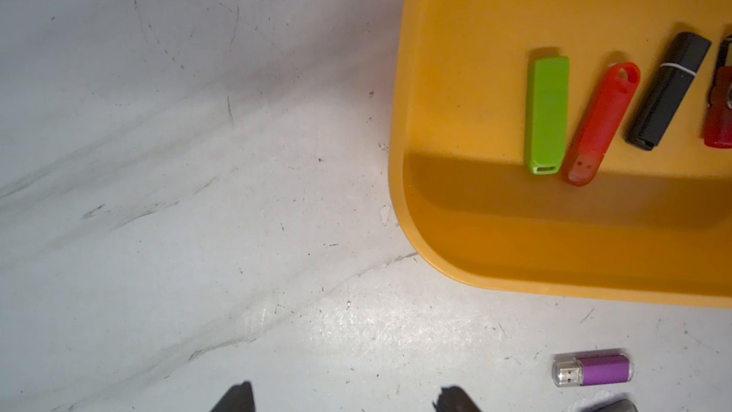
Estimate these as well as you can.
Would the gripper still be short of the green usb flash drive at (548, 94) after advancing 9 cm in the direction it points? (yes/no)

Yes

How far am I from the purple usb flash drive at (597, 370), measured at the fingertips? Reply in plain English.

The gap from the gripper tips to the purple usb flash drive at (597, 370) is around 21.1 cm.

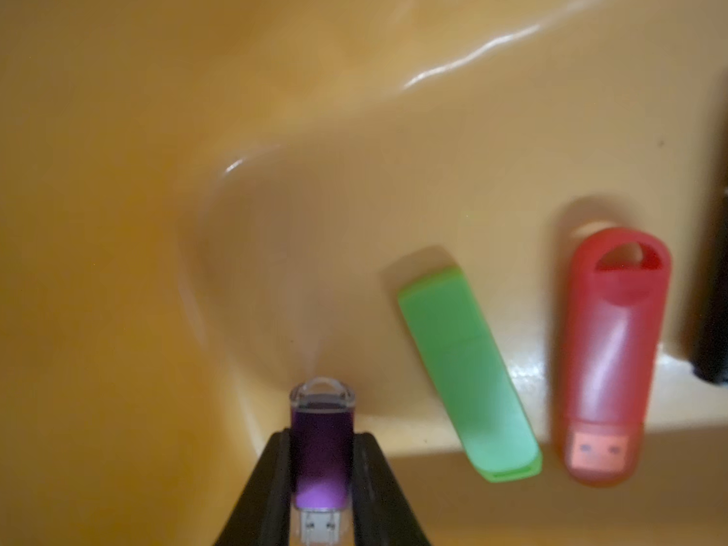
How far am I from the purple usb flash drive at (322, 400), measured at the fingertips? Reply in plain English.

The gap from the gripper tips to the purple usb flash drive at (322, 400) is around 1.8 cm.

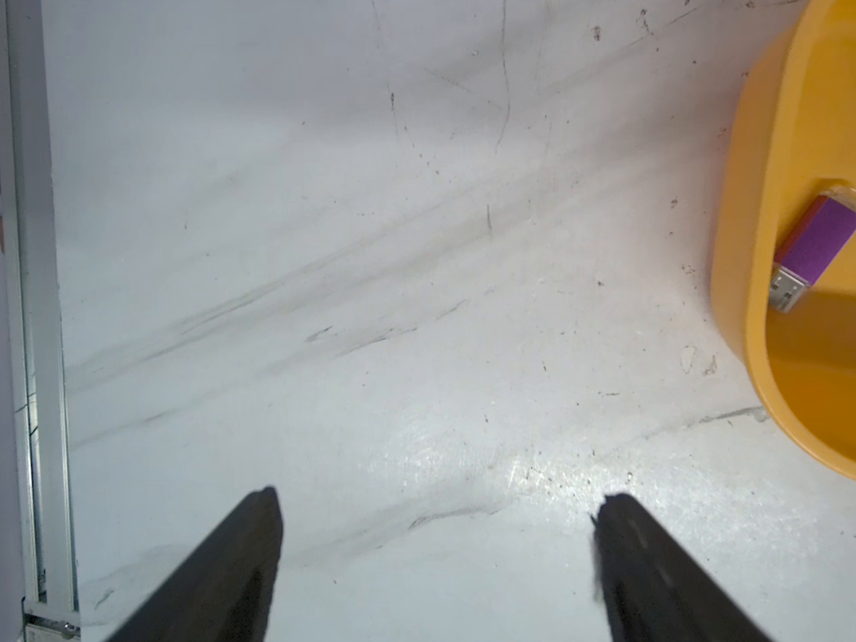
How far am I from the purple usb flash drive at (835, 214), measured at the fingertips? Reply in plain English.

The gap from the gripper tips to the purple usb flash drive is around 19.3 cm.

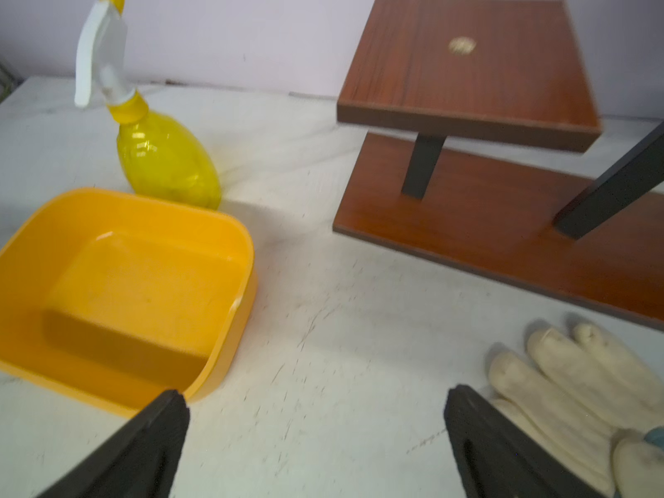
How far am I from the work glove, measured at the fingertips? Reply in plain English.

The gap from the gripper tips to the work glove is around 26.8 cm.

